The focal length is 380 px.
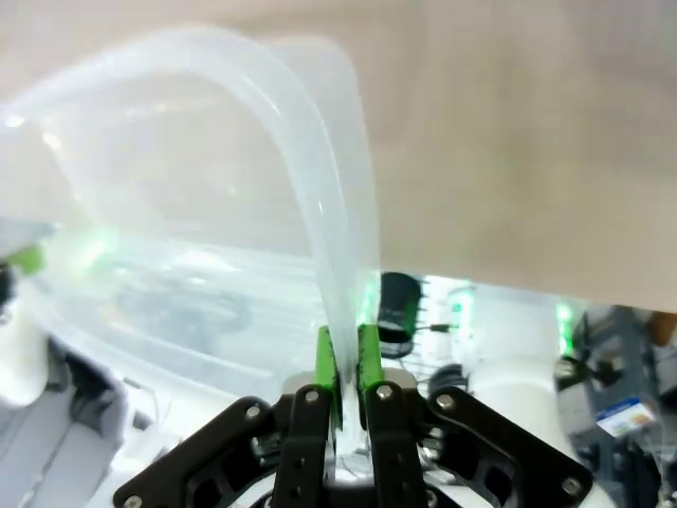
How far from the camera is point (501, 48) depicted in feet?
0.67

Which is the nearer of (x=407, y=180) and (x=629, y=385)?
(x=407, y=180)

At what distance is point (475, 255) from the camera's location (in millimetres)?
322

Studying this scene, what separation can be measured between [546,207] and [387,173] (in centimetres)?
13.1

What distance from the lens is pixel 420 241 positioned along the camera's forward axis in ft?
1.08

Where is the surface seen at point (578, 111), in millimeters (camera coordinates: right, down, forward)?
(166, -104, 215)

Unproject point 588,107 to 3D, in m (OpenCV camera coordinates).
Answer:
(0.173, -0.107, 0.210)

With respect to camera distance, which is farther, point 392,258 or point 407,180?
point 392,258

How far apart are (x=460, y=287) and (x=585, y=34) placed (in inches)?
14.68

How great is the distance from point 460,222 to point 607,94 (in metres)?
0.16

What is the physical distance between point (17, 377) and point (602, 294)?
814 millimetres

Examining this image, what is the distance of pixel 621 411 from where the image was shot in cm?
105.8

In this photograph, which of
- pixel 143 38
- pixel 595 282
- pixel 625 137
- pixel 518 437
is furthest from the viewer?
pixel 595 282

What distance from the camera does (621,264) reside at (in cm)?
28.0

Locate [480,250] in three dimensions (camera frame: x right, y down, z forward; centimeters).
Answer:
(12.3, -1.0, 31.8)

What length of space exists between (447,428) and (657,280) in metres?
0.33

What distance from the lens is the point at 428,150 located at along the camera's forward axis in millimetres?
271

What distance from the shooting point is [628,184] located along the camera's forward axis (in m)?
0.23

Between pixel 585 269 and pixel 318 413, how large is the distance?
0.30m

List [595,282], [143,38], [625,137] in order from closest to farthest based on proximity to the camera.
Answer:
[625,137] → [143,38] → [595,282]

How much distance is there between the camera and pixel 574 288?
1.027 ft

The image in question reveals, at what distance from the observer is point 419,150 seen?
27.3 cm
